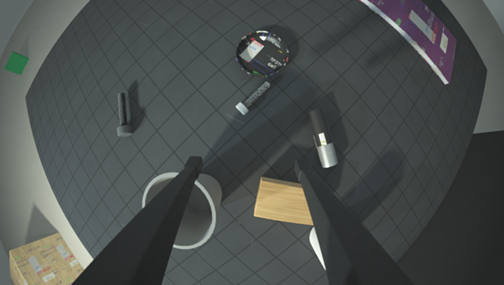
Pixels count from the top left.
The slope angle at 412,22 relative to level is 0 degrees.
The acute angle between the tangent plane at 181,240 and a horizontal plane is 83 degrees.
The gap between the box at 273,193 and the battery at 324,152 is 0.025m.
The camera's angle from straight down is 3 degrees.
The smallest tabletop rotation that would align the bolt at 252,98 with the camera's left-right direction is 45 degrees.
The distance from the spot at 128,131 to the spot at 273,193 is 0.208m.
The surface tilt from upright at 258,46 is 90 degrees.
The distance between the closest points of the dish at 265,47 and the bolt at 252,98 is 0.006m.
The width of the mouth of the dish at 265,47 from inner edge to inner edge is 0.066m.
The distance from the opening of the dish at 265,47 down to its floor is 0.011m.
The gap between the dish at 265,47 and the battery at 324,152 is 0.063m.
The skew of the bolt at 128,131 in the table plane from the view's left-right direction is 76 degrees.
